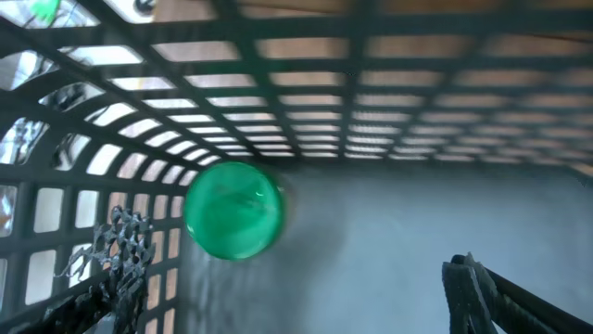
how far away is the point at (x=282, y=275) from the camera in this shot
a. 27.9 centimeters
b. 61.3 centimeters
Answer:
a
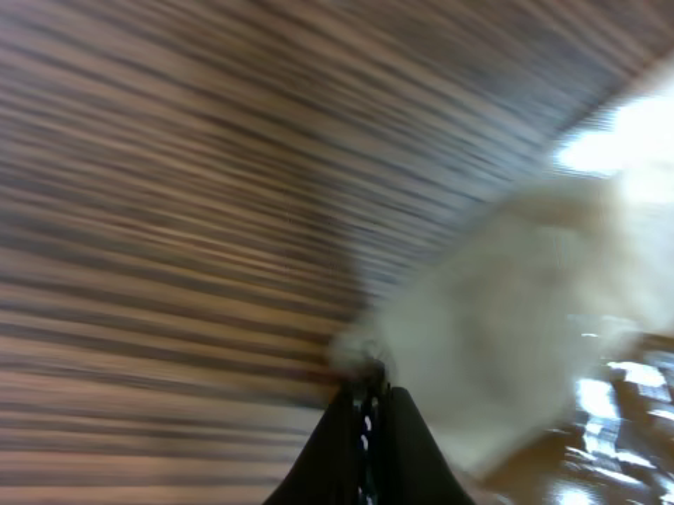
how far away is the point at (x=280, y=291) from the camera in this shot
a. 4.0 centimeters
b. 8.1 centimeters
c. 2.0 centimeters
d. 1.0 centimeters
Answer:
b
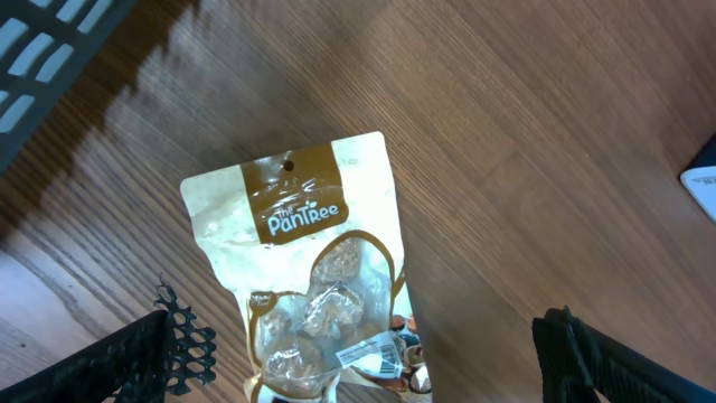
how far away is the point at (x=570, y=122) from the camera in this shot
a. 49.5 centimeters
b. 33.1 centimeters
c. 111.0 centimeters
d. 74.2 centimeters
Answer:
b
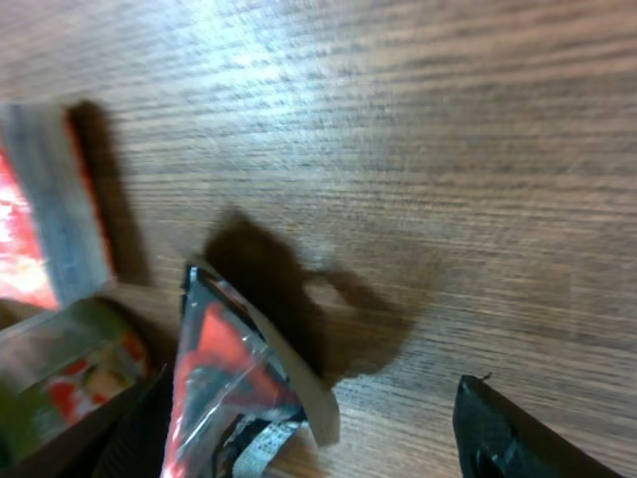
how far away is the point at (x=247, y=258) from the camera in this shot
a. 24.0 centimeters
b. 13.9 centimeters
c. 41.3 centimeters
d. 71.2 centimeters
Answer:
b
